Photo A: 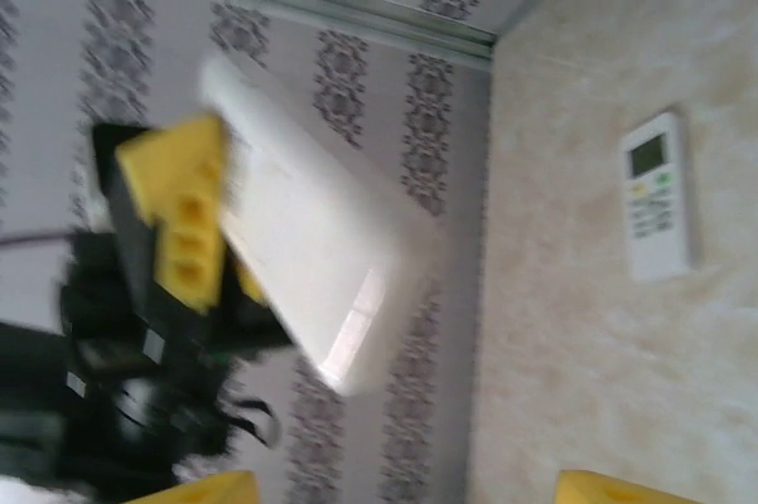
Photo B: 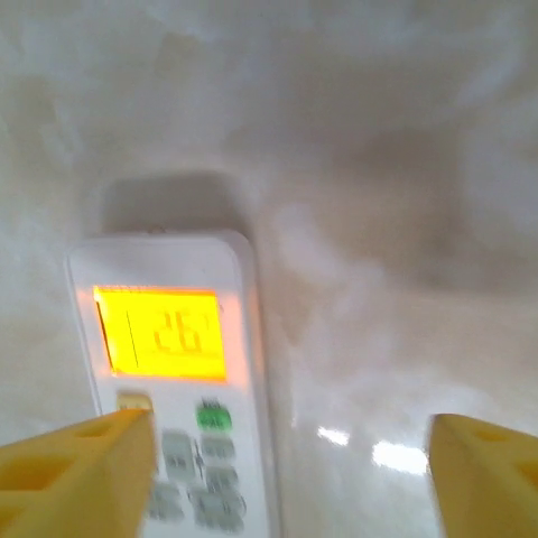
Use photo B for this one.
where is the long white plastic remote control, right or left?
left
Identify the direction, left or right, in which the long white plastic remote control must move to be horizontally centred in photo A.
left
